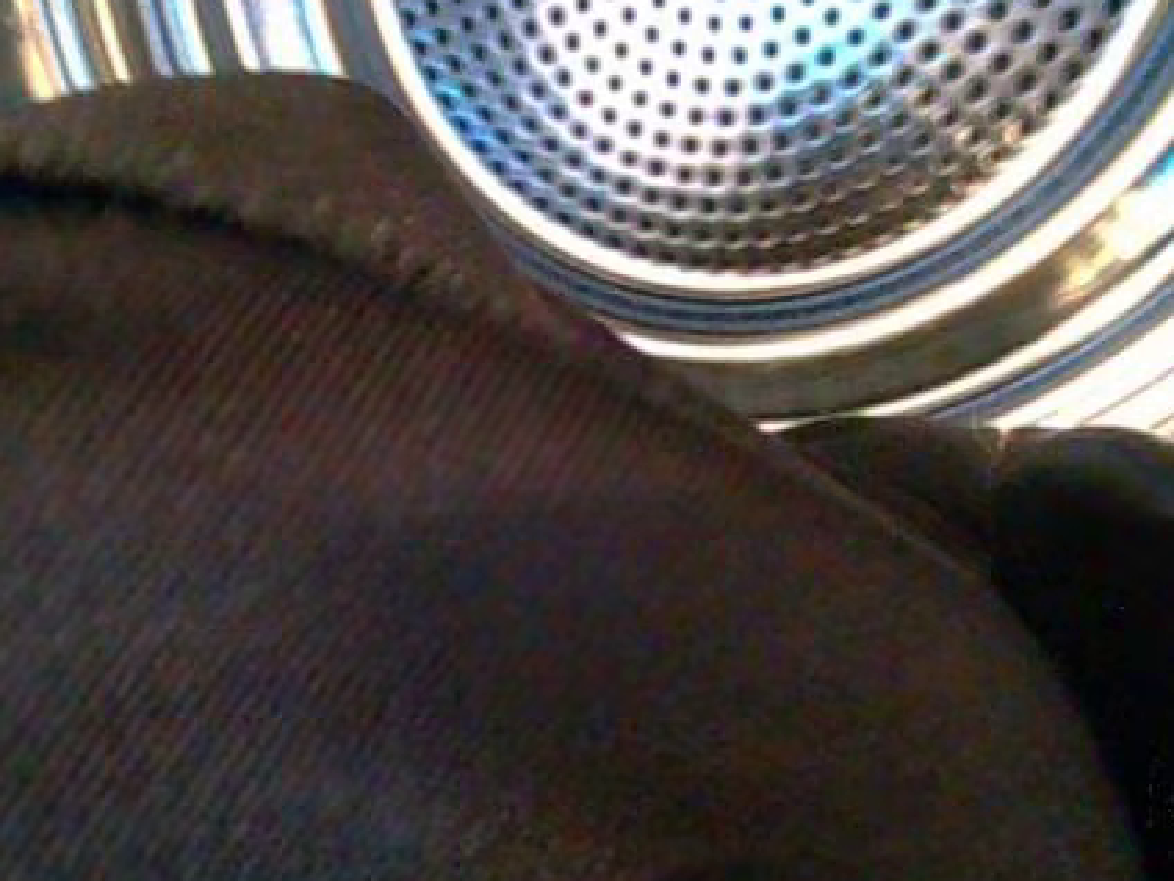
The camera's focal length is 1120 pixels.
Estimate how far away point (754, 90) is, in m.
0.461
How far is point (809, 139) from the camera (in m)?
0.456
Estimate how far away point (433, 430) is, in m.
0.065
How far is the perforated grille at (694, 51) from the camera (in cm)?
44.3
